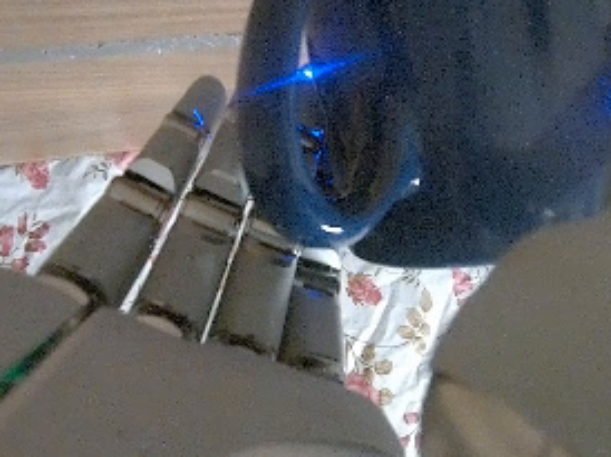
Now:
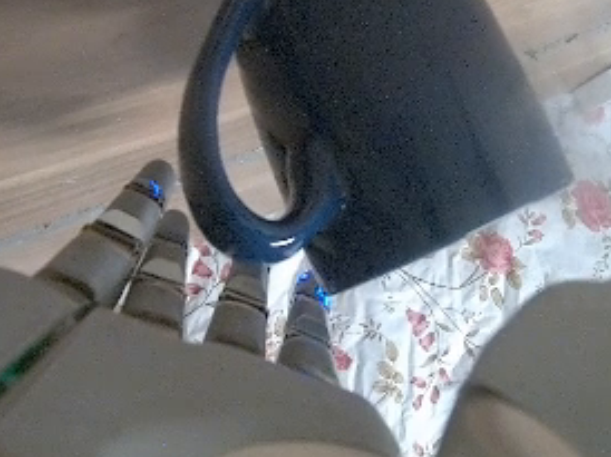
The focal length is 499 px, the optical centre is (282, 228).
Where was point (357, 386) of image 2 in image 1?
[380, 326]
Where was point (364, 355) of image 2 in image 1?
[396, 296]
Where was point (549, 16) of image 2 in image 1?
out of view
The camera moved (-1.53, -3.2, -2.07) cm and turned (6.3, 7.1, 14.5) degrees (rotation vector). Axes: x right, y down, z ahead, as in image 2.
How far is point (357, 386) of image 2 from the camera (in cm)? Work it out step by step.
Same point in image 1: (380, 326)
Lens distortion: small, but non-square pixels can throw off triangulation
Depth ≈ 59.8 cm
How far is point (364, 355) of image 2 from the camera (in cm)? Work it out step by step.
Same point in image 1: (396, 296)
Lens distortion: small, but non-square pixels can throw off triangulation
Depth ≈ 60.8 cm
